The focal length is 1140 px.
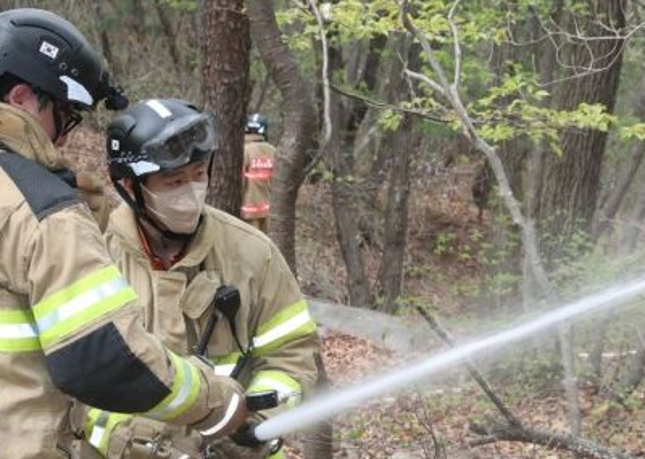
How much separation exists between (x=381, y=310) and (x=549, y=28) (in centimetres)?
565

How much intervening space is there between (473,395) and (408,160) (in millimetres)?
8621

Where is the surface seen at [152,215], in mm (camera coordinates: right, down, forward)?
(-570, -48, 3807)

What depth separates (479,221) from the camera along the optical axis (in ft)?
73.2

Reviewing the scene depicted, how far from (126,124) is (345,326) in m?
9.38

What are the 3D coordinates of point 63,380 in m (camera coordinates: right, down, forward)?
(-0.63, 0.37, 2.72)

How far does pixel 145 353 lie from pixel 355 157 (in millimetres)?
15174

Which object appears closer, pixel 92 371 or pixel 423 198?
pixel 92 371

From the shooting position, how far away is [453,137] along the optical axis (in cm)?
2039

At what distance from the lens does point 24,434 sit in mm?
2776

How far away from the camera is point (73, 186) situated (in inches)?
124

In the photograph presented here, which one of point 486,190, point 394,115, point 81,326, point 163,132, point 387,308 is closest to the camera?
point 81,326

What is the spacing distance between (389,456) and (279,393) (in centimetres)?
198

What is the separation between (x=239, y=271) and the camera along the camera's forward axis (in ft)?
12.5

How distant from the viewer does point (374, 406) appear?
7684 millimetres

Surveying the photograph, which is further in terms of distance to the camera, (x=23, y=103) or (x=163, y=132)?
(x=163, y=132)

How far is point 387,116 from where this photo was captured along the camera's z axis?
11261 mm

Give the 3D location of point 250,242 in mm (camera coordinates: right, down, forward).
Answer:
(-245, 44, 3884)

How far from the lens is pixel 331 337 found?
494 inches

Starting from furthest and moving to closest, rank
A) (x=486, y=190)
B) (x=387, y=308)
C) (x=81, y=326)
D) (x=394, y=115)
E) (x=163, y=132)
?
(x=486, y=190) → (x=387, y=308) → (x=394, y=115) → (x=163, y=132) → (x=81, y=326)

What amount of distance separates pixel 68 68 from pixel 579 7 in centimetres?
889

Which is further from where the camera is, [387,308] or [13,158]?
[387,308]

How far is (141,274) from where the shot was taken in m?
3.74
